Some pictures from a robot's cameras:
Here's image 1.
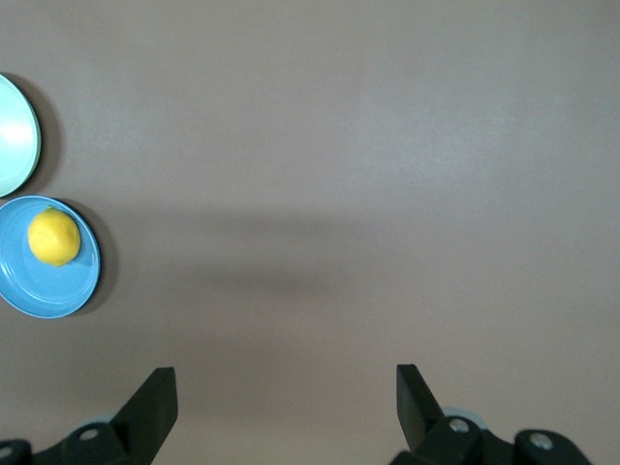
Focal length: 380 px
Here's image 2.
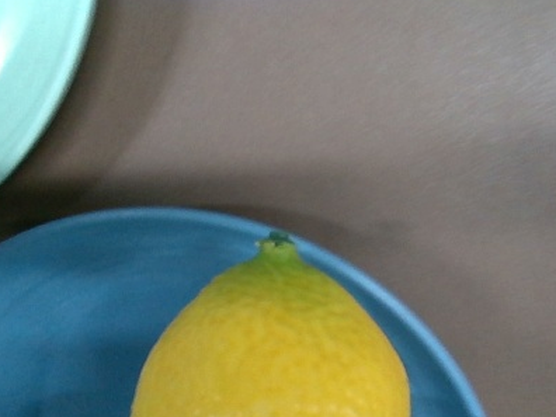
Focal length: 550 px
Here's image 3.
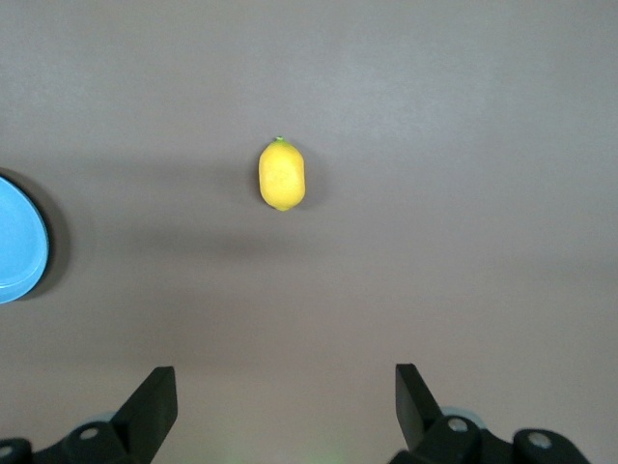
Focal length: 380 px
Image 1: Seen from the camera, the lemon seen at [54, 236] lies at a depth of 21.5 inches.
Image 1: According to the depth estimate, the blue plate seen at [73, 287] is 23.7 inches from the camera.
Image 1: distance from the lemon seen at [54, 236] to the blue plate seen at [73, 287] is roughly 3.9 inches
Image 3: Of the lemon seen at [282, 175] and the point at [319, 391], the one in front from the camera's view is the lemon seen at [282, 175].
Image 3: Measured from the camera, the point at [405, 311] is 22.1 inches away.
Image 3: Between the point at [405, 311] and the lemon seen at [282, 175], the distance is 11.0 inches.
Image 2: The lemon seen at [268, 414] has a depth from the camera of 3.8 inches.
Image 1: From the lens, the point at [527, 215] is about 20.2 inches away.
